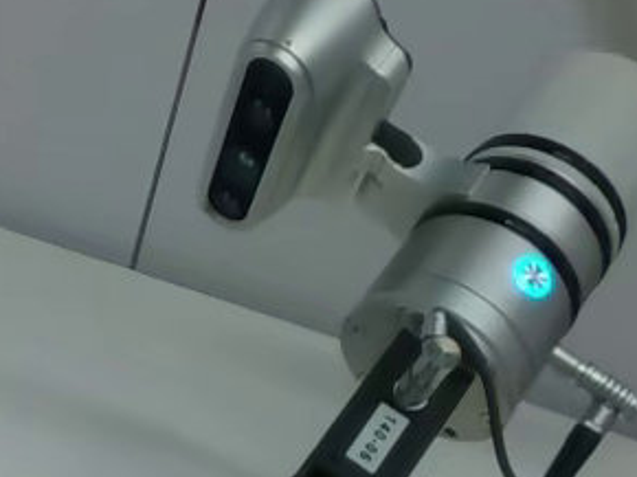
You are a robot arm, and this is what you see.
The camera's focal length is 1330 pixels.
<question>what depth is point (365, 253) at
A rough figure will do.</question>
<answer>Around 87 centimetres</answer>
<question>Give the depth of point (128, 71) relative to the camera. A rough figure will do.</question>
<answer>Around 86 centimetres</answer>
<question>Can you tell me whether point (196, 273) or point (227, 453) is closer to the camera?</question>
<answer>Point (227, 453)</answer>
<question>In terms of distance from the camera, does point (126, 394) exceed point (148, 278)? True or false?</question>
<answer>False</answer>
